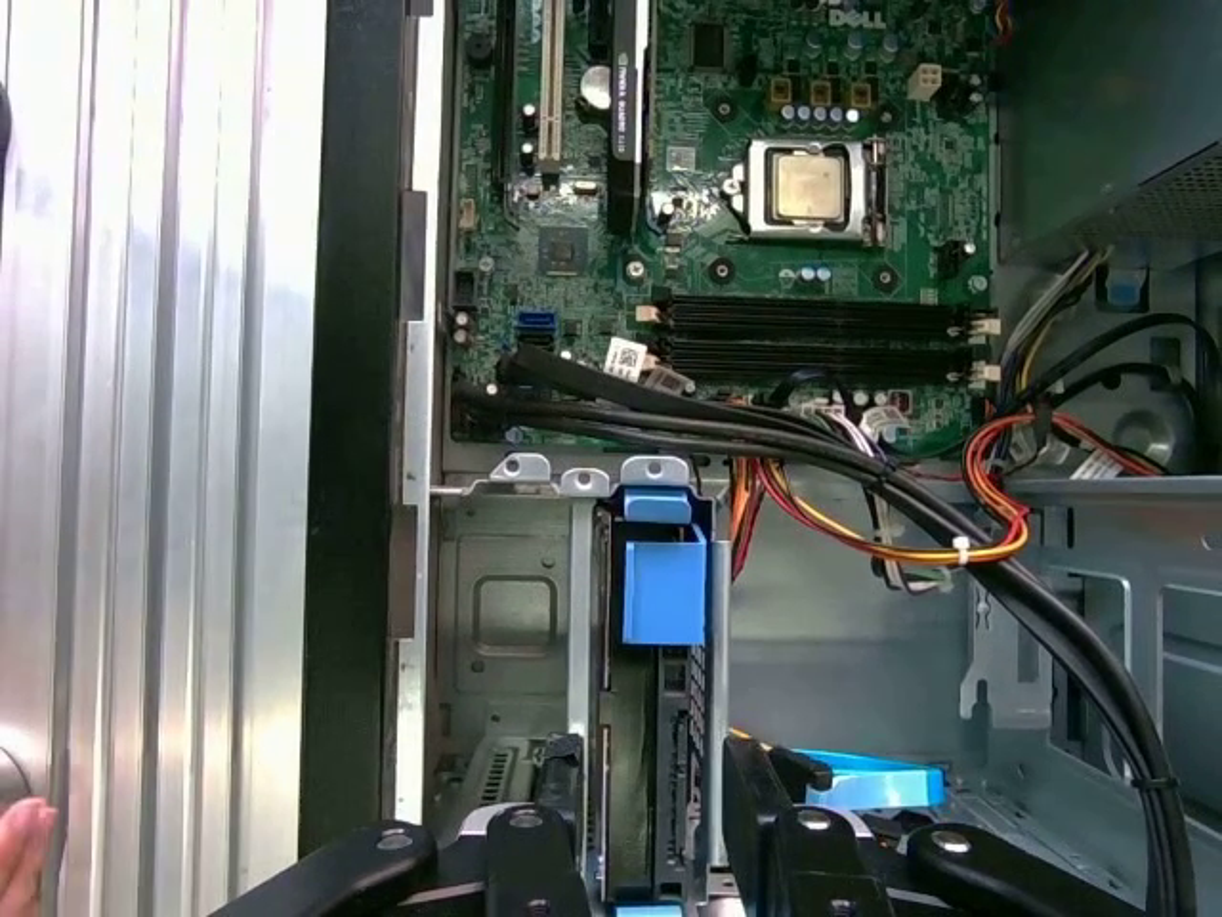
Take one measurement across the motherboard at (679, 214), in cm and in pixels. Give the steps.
Actual size: about 24.8 cm
Opposite edges: (455, 205), (992, 227)
Apparent size = sqrt((992 - 455)^2 + (227 - 205)^2) = 537 px
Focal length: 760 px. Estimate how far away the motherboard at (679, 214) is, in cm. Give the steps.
Distance = focal length * actual size / apparent size = 760 * 24.8 / 537 = 35.1 cm
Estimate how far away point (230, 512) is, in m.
0.34
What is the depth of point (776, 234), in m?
0.34
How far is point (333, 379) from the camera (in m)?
0.17
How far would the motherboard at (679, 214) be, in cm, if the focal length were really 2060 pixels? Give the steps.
Distance = focal length * actual size / apparent size = 2060 * 24.8 / 537 = 95.1 cm
